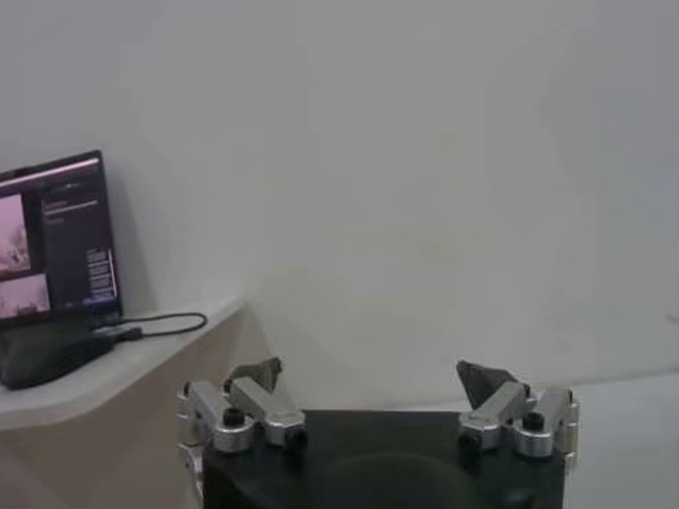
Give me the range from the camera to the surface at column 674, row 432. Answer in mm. 454 mm or so.
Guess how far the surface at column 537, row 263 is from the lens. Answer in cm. 60.3 cm or so.
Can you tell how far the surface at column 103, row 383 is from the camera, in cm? About 39.3 cm from the camera.
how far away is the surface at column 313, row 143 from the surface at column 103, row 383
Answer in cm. Estimated: 41.0 cm.
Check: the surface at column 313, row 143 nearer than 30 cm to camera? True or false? false
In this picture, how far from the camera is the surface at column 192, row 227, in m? The camera is 0.709 m from the surface at column 192, row 227.
